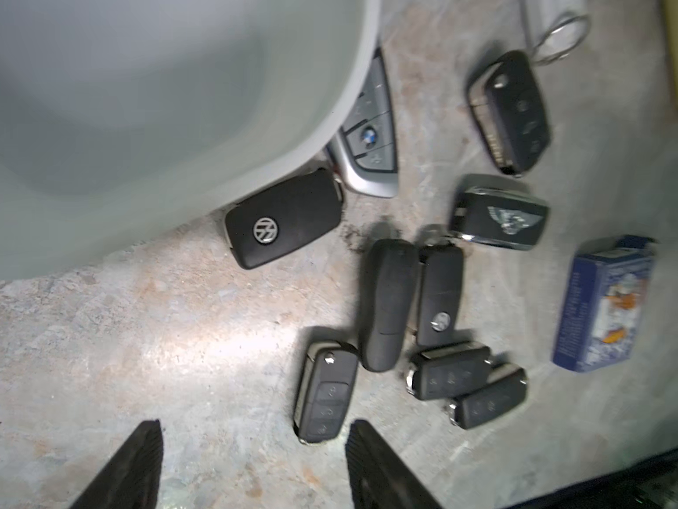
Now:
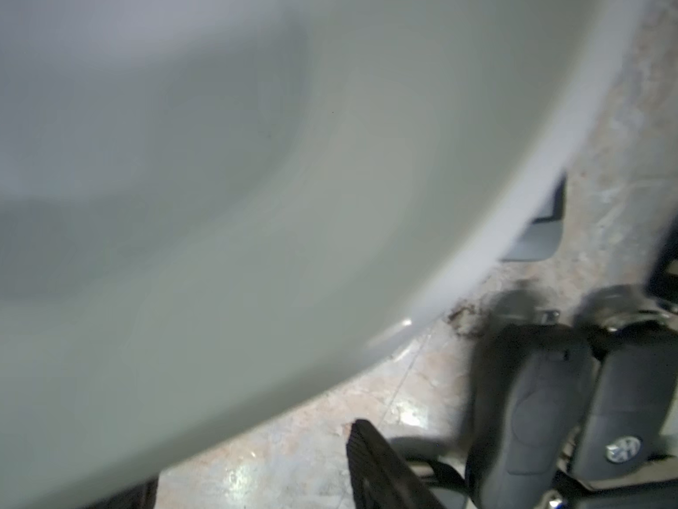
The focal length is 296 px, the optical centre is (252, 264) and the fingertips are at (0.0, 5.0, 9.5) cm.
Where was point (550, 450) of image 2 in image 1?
[401, 317]
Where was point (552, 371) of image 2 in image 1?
[398, 262]
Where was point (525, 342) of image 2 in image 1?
[384, 245]
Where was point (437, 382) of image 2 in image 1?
[340, 284]
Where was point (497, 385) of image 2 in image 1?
[371, 276]
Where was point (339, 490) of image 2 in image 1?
[278, 370]
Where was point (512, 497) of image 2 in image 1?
[383, 352]
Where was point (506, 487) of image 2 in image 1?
[379, 344]
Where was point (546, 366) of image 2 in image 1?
[395, 259]
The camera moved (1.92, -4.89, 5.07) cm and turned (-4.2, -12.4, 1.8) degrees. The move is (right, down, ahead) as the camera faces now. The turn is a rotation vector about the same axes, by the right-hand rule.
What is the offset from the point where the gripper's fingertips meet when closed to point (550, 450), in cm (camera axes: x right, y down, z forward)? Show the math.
Match in image 1: (401, 317)
Lens distortion: small
With the camera's turn undone = (401, 317) rotated by (4.2, 12.4, -1.8) degrees = (492, 295)
Shift in y = 295 - 450 = -155 px
Pixels from centre = 295 - 264 = 31 px
Depth = (focal length * move down - pixels from centre * move ahead) / shift = (296 * (-4.89) - 31 * 5.07) / (-155) = (-1447.44 - 157.17) / (-155) = -1604.61 / (-155) = 10.4 cm
Right of the camera ~ 10.6 cm
Down from the camera ~ 6.1 cm
Offset = (right, down, depth) - fingertips = (10.6, 6.1, 10.4) - (0.0, 5.0, 9.5) = (10.6, 1.1, 0.9) cm
Between the fingers? no
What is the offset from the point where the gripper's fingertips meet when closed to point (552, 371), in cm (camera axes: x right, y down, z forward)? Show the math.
Match in image 1: (398, 262)
Lens distortion: small
With the camera's turn undone = (398, 262) rotated by (4.2, 12.4, -1.8) degrees = (489, 232)
Shift in y = 232 - 371 = -139 px
Pixels from centre = 232 - 264 = -32 px
Depth = (focal length * move down - pixels from centre * move ahead) / shift = (296 * (-4.89) - (-32) * 5.07) / (-139) = (-1447.44 - (-162.24)) / (-139) = -1285.2 / (-139) = 9.2 cm
Right of the camera ~ 9.4 cm
Down from the camera ~ 3.1 cm
Offset = (right, down, depth) - fingertips = (9.4, 3.1, 9.2) - (0.0, 5.0, 9.5) = (9.4, -1.9, -0.3) cm
Between the fingers? no
